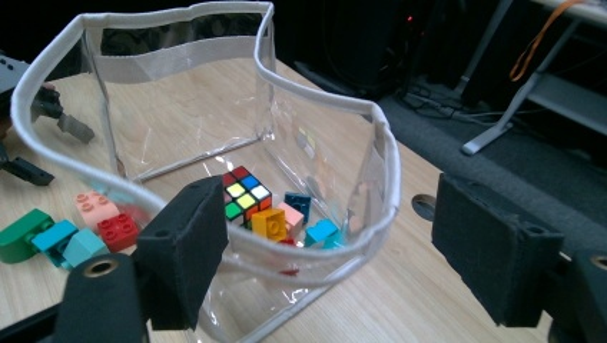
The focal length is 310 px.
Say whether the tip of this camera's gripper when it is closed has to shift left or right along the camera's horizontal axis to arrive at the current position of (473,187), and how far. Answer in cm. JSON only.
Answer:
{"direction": "right", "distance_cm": 3.9}

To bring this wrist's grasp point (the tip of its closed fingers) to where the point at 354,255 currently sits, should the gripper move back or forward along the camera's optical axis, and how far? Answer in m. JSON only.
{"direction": "forward", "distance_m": 0.036}

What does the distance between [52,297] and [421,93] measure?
214.5 cm

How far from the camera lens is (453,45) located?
204.1 centimetres

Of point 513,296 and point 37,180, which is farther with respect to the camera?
point 37,180

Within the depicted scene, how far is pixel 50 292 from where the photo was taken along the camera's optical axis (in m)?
0.285

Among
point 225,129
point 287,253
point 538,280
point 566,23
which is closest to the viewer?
point 538,280

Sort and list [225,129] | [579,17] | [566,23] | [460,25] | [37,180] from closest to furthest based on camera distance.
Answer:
[37,180] < [225,129] < [579,17] < [566,23] < [460,25]

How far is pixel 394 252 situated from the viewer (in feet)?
1.213

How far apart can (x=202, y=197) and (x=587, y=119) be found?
6.811ft

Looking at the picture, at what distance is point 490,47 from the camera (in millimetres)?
1826

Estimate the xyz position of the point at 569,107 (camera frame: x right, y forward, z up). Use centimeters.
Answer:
(135.9, 158.2, 32.7)

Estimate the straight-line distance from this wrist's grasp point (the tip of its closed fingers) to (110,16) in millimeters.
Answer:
226

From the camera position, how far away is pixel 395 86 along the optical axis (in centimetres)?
193.7

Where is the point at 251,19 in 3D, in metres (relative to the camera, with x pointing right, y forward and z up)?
(-0.055, 0.330, 0.162)

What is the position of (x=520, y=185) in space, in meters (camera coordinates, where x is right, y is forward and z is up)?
(1.080, 1.540, -0.067)

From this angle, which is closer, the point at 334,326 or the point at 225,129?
the point at 334,326

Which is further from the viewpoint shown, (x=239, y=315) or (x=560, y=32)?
(x=560, y=32)

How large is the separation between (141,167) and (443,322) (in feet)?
1.309

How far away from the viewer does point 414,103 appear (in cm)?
195.7

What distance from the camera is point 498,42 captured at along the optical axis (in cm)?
177.5

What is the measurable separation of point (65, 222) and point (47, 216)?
1.9 centimetres

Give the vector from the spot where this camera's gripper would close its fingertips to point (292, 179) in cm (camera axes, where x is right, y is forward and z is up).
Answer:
(-2.3, 31.8, -0.4)

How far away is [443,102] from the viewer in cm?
203.2

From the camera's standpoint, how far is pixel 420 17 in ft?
5.928

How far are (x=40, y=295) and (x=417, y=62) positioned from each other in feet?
5.549

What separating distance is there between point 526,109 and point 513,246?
2.268m
